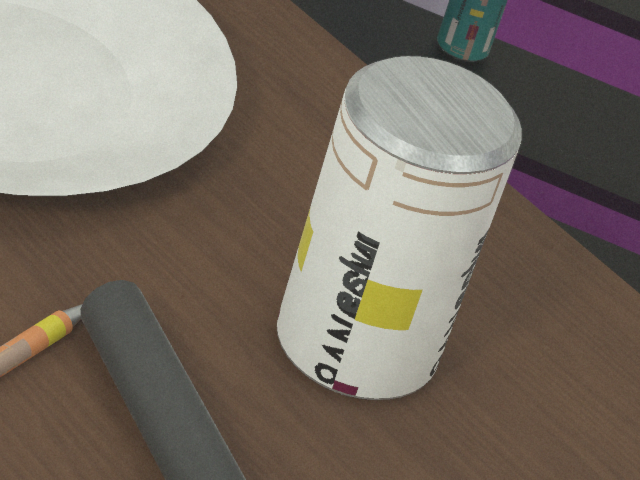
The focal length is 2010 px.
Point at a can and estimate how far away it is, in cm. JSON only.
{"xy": [396, 225], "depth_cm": 71.8}
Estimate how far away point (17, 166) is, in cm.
82.6
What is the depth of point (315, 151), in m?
0.89
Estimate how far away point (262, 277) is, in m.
0.82
